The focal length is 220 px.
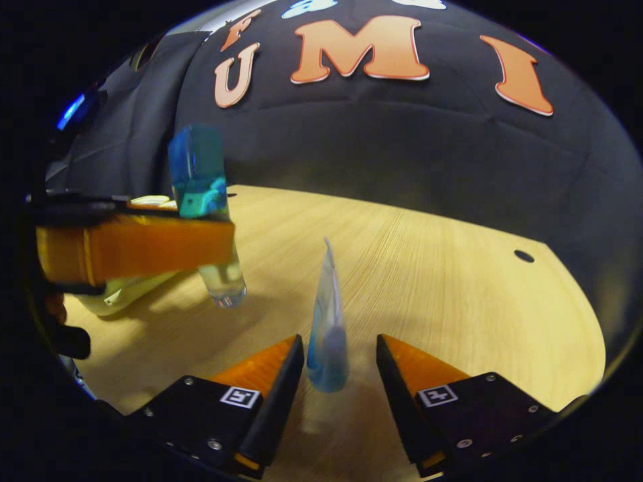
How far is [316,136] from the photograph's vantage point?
50.2cm

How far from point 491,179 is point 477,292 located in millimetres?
321

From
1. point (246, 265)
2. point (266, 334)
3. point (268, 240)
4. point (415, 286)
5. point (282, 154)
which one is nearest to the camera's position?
point (266, 334)

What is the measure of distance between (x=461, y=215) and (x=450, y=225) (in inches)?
2.23

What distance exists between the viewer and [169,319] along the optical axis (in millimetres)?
183

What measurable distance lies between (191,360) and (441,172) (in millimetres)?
561

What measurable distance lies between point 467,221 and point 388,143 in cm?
29.2

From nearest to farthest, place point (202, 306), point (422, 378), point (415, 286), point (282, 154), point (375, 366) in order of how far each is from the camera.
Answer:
1. point (422, 378)
2. point (375, 366)
3. point (202, 306)
4. point (415, 286)
5. point (282, 154)

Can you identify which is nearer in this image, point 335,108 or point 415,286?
point 415,286

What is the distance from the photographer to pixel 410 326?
188 mm

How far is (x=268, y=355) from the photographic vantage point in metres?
0.113

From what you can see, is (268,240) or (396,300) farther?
(268,240)

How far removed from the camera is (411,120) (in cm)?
37.1

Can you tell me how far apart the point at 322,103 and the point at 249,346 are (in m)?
0.573

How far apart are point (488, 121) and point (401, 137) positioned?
0.214 m

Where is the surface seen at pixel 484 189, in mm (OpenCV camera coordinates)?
(369, -140, 374)

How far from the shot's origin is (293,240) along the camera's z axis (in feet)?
1.204

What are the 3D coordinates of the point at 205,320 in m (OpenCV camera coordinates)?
(-0.125, 0.094, 0.190)

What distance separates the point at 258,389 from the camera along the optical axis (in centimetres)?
7.5

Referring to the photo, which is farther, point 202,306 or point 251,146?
point 251,146

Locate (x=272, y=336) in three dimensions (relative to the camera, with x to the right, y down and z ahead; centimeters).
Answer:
(-4.7, 10.1, 18.1)

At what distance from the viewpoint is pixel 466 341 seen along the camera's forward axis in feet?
0.517

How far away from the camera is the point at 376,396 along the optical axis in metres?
0.118
